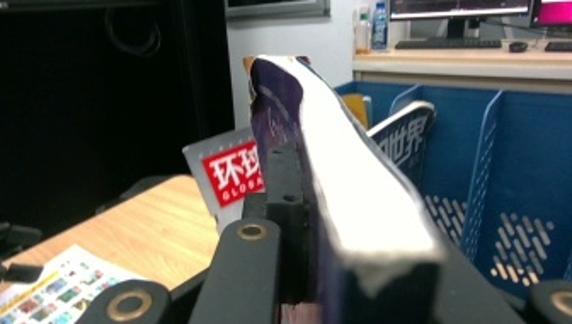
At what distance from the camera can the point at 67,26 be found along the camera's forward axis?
141.6 centimetres

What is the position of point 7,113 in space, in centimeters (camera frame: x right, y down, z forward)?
(-102.0, -17.8, 131.6)

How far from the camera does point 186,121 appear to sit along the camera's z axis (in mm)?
1884

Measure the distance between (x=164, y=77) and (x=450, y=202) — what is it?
1.642 m

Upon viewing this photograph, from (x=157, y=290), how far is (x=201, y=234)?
0.620 m

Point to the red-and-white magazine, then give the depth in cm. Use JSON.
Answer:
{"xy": [228, 174], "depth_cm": 35.2}

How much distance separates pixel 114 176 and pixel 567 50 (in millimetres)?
1920

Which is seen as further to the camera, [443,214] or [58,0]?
[58,0]

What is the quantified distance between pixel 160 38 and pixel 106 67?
30.3 cm

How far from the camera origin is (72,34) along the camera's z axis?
1438 mm

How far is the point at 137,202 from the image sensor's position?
78.4cm

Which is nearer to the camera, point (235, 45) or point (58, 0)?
point (58, 0)

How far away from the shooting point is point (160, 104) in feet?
5.973

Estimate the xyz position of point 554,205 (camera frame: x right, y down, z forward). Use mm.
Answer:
(272, 44, 381)

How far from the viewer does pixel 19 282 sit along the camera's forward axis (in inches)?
19.38

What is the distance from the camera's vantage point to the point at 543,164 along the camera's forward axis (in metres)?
0.372

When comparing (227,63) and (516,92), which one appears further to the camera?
(227,63)

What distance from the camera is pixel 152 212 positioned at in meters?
0.740

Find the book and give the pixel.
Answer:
(344,191)
